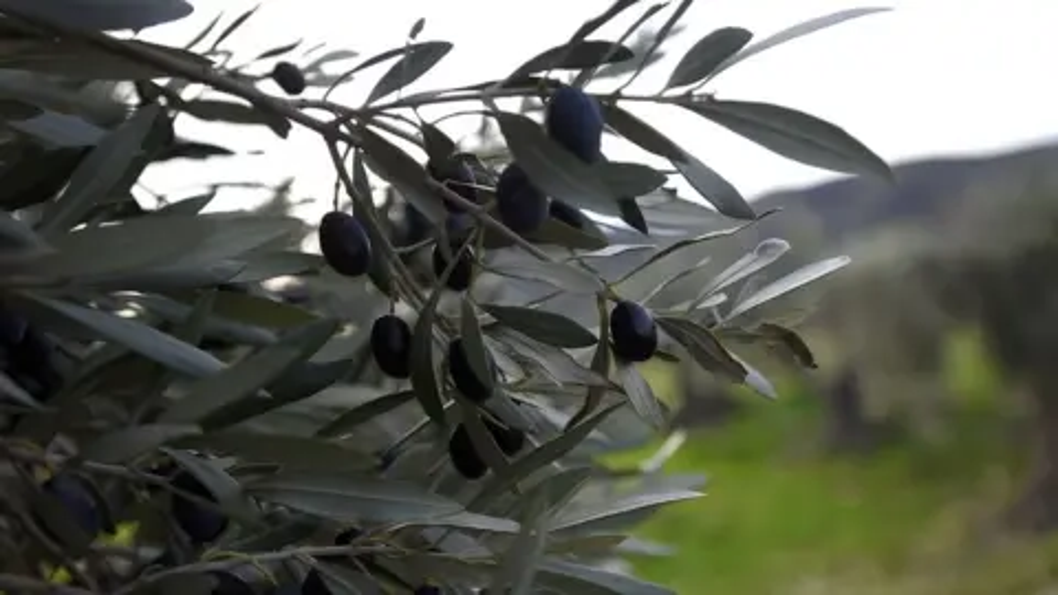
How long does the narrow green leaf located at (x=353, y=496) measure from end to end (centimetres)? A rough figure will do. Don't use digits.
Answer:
Six centimetres.
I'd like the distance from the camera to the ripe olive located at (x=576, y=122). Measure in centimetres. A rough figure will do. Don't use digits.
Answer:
Fifty centimetres.
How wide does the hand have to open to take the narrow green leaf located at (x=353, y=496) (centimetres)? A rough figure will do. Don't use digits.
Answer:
One centimetre.
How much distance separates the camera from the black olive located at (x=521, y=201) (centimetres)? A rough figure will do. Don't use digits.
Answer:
Fifty-two centimetres.
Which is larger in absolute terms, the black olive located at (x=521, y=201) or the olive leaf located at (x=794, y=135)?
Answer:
The olive leaf.
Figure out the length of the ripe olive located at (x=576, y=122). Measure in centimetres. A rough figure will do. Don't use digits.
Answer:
Two centimetres.
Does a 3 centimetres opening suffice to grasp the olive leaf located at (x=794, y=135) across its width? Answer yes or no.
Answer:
Yes.
